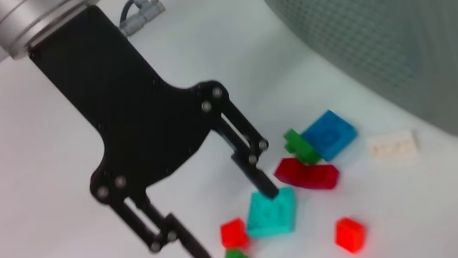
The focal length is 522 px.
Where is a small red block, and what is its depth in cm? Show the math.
Pixel: (349, 233)
Edge pixels: (336, 228), (364, 242)
Size in the image = √((364 − 336)² + (242 − 228)²) = 31 px
True size ≈ 1.8 cm
Distance = focal length × true size / size in the image = 522 × 1.8 / 31 = 30.3 cm
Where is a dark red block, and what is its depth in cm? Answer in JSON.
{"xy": [307, 173], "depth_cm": 37.0}
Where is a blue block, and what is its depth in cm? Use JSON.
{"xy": [329, 133], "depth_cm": 38.7}
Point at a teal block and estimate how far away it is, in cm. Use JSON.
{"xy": [271, 211], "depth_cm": 35.8}
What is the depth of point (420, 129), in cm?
36.8
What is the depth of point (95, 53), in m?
0.29
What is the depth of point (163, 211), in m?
0.42
